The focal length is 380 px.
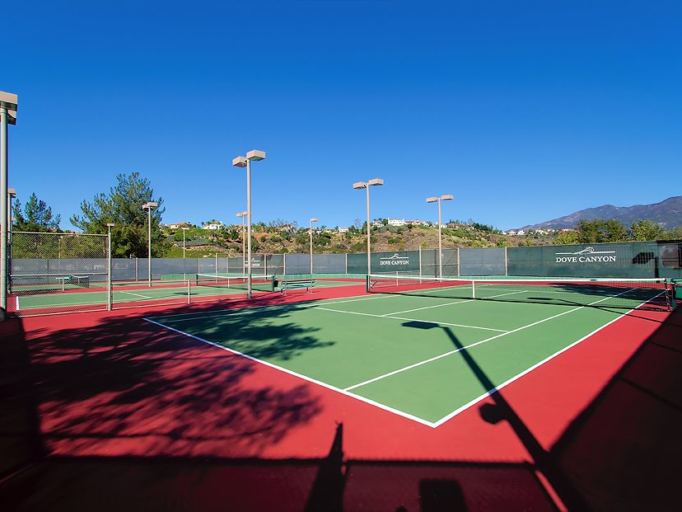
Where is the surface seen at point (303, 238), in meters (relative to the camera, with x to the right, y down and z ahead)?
(-7.84, -3.55, 79.43)

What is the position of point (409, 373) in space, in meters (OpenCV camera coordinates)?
(1.10, 1.90, 6.11)

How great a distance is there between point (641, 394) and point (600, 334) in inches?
175

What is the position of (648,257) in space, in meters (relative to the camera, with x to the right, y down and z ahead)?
(20.57, 0.13, 25.33)

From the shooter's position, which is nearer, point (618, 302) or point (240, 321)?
point (240, 321)

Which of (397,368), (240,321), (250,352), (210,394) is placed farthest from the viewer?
(240,321)

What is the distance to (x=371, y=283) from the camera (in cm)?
2614

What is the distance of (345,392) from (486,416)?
188 centimetres

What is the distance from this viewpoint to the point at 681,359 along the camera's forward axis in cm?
698

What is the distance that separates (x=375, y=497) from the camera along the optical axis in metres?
3.04

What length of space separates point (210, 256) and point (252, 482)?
69.5 metres

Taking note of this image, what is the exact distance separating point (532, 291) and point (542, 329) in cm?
1234

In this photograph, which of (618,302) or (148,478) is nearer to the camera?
(148,478)

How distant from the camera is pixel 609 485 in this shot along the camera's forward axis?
3180 mm

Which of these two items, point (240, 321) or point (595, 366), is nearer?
point (595, 366)

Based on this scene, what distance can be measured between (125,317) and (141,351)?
589 cm

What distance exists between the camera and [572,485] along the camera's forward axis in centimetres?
318

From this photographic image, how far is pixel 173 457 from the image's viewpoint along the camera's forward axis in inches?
145

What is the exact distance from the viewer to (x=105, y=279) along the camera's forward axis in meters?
37.5

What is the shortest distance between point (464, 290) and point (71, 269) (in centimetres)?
2534

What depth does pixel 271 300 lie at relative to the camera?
59.5ft

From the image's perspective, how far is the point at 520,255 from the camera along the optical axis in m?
31.0

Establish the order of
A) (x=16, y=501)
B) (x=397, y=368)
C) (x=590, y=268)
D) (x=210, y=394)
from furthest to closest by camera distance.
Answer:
(x=590, y=268)
(x=397, y=368)
(x=210, y=394)
(x=16, y=501)
